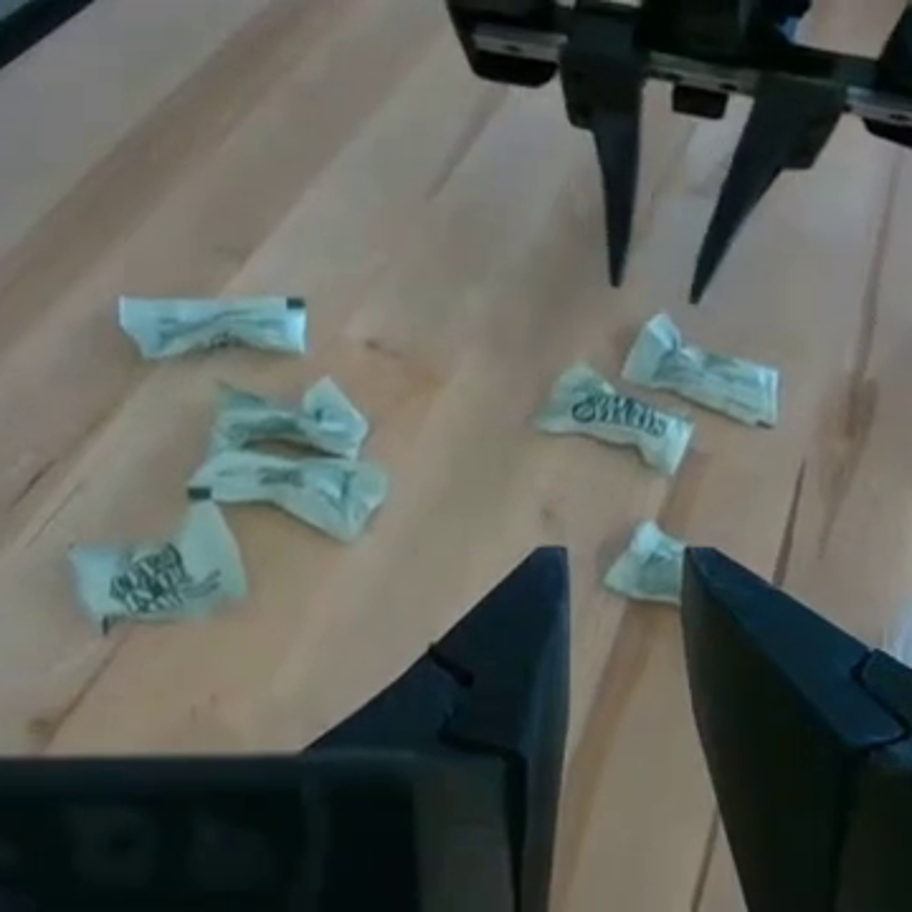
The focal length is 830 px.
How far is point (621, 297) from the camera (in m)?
0.332
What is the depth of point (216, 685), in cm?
23.2
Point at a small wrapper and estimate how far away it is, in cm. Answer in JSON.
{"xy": [644, 563], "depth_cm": 26.7}
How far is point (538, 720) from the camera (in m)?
0.065
